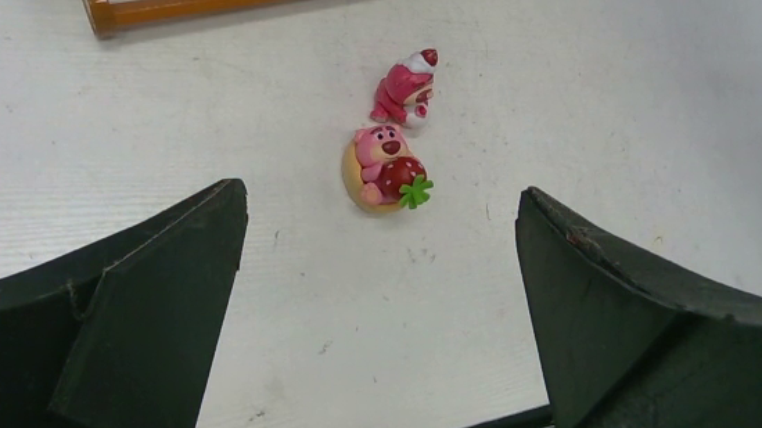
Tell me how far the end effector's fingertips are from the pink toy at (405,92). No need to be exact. 0.24m.
